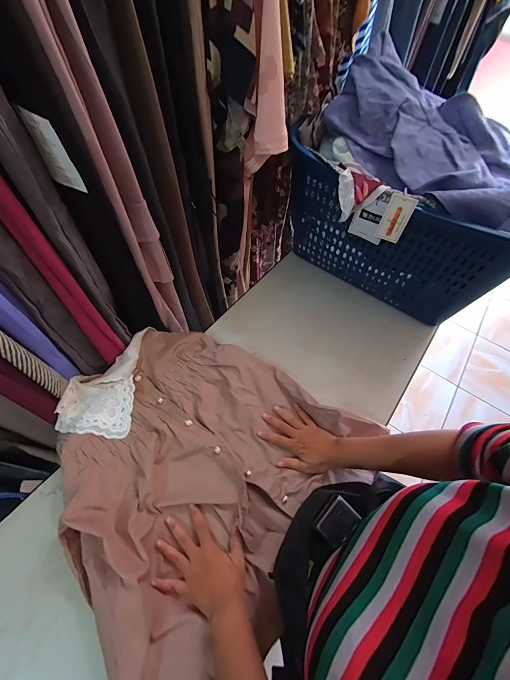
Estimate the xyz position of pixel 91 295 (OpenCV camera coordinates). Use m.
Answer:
(-0.272, -0.074, 0.474)

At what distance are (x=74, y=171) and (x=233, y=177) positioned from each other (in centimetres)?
29.3

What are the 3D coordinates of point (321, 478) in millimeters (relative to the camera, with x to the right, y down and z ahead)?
(119, 250, 513)

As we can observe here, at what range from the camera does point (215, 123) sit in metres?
0.470

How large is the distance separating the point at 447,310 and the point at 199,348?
572mm

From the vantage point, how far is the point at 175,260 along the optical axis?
1.868 ft

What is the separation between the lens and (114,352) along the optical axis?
2.010 feet

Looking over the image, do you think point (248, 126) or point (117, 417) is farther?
point (117, 417)

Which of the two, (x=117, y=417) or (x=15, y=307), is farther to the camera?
(x=117, y=417)

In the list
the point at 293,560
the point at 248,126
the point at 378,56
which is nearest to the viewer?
the point at 293,560

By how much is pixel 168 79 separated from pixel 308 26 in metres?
0.274

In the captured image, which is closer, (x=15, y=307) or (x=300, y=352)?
(x=15, y=307)

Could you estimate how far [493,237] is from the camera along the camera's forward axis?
1.517 ft

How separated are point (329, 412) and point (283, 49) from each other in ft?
1.931

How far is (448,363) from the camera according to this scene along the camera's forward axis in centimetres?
153.2

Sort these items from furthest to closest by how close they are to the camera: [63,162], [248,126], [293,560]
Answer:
[248,126]
[293,560]
[63,162]

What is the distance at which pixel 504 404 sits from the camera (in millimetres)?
1403

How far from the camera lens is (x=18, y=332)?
41.8 centimetres

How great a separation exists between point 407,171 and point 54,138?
1.786 ft

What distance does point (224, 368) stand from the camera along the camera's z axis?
598 mm

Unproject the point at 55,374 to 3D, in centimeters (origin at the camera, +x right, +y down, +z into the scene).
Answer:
(-36.6, 6.4, 52.2)

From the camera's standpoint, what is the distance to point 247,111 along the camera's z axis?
447mm

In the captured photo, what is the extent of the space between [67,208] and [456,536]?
1.928 feet
